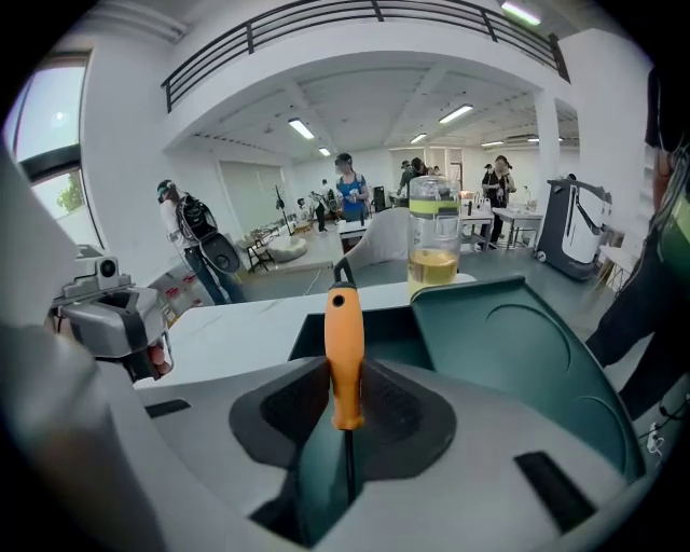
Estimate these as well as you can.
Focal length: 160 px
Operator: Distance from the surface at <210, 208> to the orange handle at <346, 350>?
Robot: ~3.461 m.
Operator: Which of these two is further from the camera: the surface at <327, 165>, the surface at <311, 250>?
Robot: The surface at <327, 165>.
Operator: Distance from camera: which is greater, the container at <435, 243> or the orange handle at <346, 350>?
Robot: The container.
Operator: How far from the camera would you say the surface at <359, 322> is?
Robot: ~0.099 m.
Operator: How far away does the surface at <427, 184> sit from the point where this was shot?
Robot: ~0.143 m.
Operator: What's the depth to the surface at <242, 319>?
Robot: ~0.277 m.
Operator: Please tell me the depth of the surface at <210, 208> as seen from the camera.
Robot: ~2.265 m.
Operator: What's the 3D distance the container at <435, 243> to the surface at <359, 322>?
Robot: ~0.127 m.
